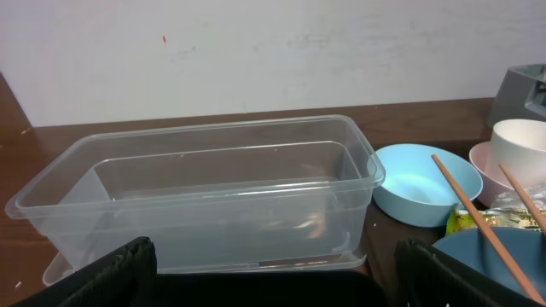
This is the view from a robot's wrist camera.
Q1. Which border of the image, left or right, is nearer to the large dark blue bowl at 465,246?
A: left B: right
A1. B

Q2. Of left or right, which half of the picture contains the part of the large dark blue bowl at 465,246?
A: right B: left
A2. A

